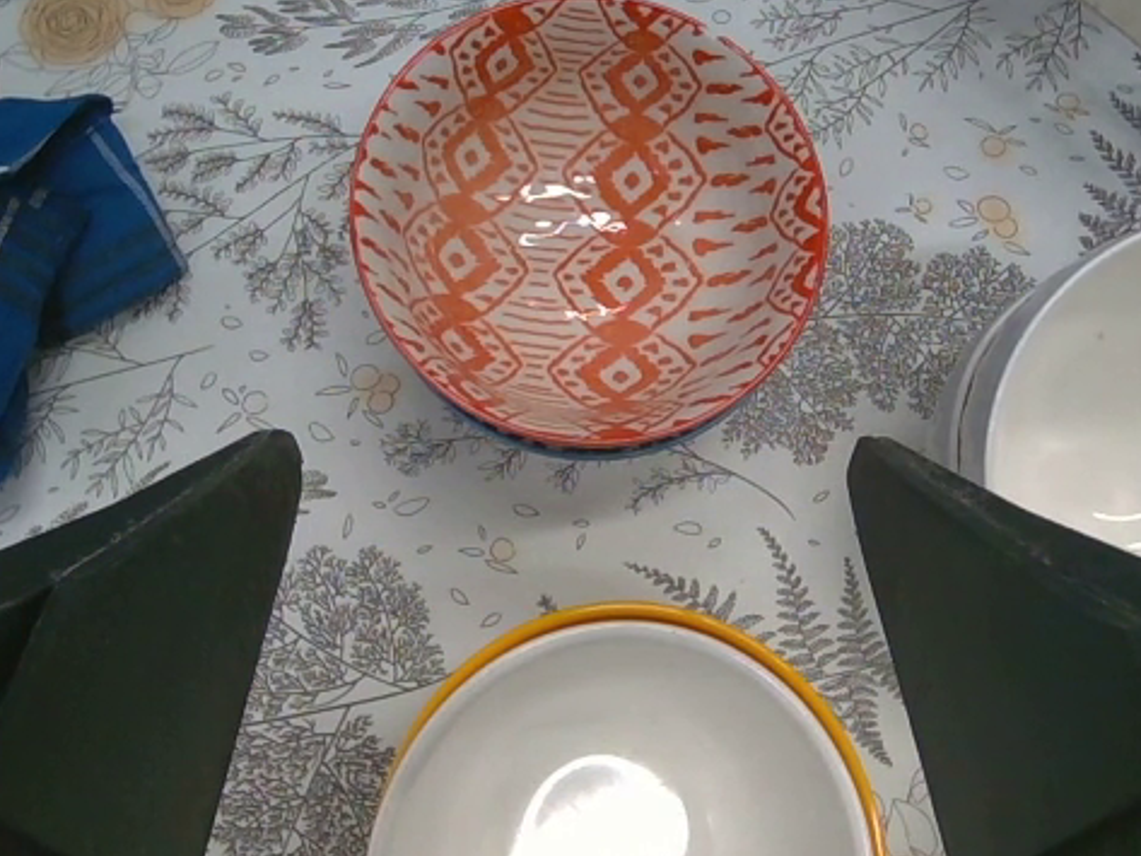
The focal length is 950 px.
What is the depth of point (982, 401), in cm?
21.9
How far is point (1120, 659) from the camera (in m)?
0.08
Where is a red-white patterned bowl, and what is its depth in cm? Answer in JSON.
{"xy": [587, 208], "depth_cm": 27.7}
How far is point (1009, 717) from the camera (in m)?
0.10
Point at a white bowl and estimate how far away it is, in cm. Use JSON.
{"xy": [625, 758], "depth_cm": 25.5}
